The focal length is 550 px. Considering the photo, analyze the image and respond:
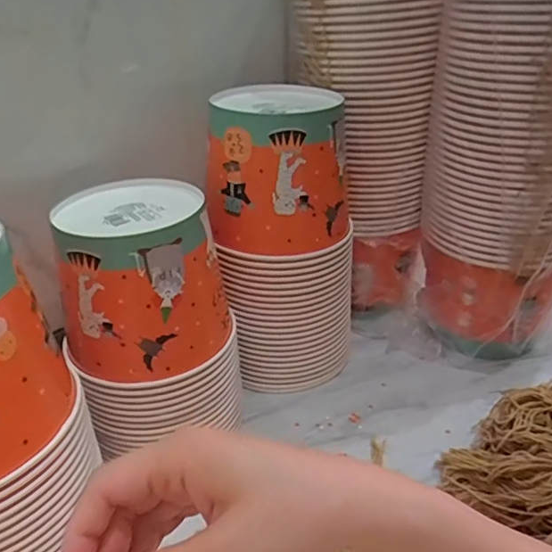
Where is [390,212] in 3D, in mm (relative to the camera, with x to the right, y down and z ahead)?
(131, -73, 633)

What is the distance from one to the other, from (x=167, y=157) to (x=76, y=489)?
367mm

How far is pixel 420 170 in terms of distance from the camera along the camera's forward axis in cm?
62.3

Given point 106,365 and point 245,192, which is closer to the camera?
point 106,365

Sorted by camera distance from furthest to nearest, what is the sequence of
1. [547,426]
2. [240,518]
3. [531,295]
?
1. [531,295]
2. [547,426]
3. [240,518]

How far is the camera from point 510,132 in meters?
0.511

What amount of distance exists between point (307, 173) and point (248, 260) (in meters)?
0.101

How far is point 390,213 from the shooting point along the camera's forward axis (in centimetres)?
63.3

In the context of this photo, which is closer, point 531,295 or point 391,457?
point 391,457

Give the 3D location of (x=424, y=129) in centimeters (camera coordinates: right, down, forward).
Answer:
(16.1, -15.8, 59.9)

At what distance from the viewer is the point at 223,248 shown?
20.98 inches

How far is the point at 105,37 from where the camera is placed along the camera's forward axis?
514mm

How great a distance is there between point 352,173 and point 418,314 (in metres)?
0.191

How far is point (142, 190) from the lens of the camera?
0.505 meters

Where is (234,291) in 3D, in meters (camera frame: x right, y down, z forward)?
(-0.042, 0.015, 0.542)

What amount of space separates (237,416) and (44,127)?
1.106 feet

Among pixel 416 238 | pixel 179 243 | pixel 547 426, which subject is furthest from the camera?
pixel 416 238

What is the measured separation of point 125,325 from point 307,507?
0.843ft

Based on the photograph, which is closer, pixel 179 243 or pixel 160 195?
pixel 179 243

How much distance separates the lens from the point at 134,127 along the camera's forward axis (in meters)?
0.568

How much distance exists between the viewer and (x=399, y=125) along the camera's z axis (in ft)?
1.954

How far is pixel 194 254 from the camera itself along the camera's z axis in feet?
1.491

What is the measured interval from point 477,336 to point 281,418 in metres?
0.232
